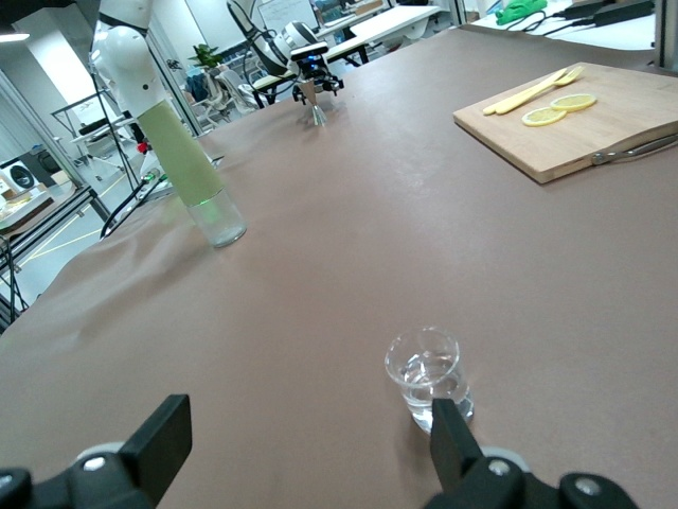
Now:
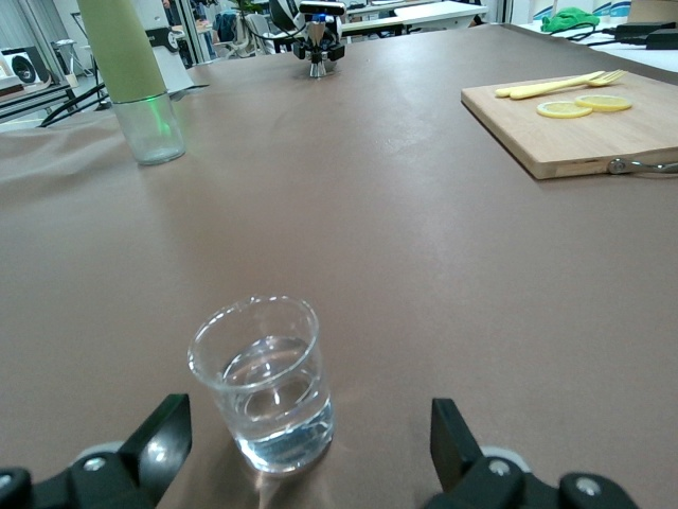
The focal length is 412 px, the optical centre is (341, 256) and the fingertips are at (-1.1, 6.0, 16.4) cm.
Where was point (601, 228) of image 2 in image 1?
[600, 213]
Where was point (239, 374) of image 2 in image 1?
[411, 375]
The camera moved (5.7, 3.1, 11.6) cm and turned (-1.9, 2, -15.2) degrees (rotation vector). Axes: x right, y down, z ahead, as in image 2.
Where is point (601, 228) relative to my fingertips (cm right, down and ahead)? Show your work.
Match in image 1: (600, 213)
Lens distortion: small
With the camera's turn undone = (600, 213) rotated by (1.9, -2, 15.2) degrees = (585, 267)
Shift in y = 267 - 228 = 39 px
Pixels from centre = 267 - 256 = 11 px
Depth = (focal length × move down - pixels from centre × move ahead) / shift = (412 × 3.1 - 11 × 11.6) / 39 = (1277.2 - 127.6) / 39 = 1149.6 / 39 = 29.5 cm
Right of the camera ≈ 18.8 cm
Down from the camera ≈ -2.0 cm
Offset = (right, down, depth) - fingertips = (18.8, -2.0, 29.5) - (-1.1, 6.0, 16.4) = (19.9, -8.0, 13.1) cm
Between the fingers? no
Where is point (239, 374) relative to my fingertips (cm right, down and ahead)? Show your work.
Match in image 1: (411, 375)
Lens distortion: small
With the camera's turn undone = (411, 375) rotated by (1.9, -2, 15.2) degrees = (365, 372)
Shift in x = 365 - 239 = 126 px
Pixels from centre = 365 - 341 = 24 px
Depth = (focal length × move right - pixels from centre × move ahead) / shift = (412 × 5.7 - 24 × 11.6) / 126 = (2348.4 - 278.4) / 126 = 2070 / 126 = 16.4 cm
Right of the camera = (x - centre x) × depth / focal length = (239 - 341) × 16.4 / 412 = -4.1 cm
Down from the camera = (y - centre y) × depth / focal length = (374 - 256) × 16.4 / 412 = 4.7 cm
Offset = (right, down, depth) - fingertips = (-4.1, 4.7, 16.4) - (-1.1, 6.0, 16.4) = (-3.0, -1.3, 0.0) cm
Between the fingers? maybe
